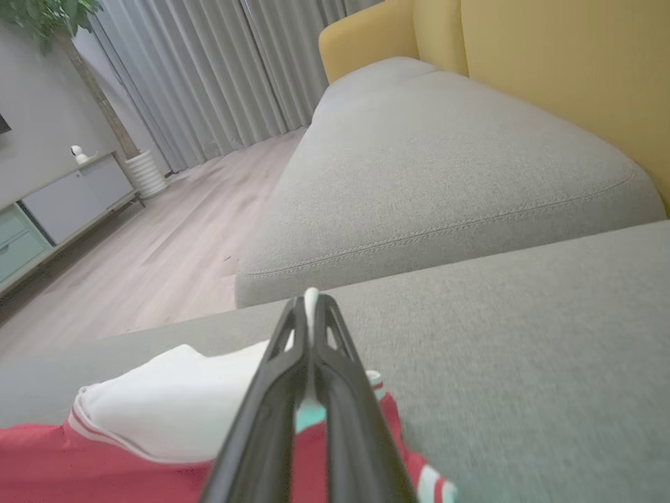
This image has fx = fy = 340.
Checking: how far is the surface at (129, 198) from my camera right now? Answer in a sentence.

The surface at (129, 198) lies at roughly 266 centimeters from the camera.

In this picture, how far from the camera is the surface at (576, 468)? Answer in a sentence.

From where the picture was taken, the surface at (576, 468) is about 13 centimeters away.

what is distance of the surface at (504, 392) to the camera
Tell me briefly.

The depth of the surface at (504, 392) is 17 centimeters.

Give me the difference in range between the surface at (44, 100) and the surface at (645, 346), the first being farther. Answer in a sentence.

The offset in depth of the surface at (44, 100) relative to the surface at (645, 346) is 221 centimeters.

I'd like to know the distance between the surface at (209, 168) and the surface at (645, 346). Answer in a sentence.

The segment joining the surface at (209, 168) and the surface at (645, 346) has a length of 350 centimeters.

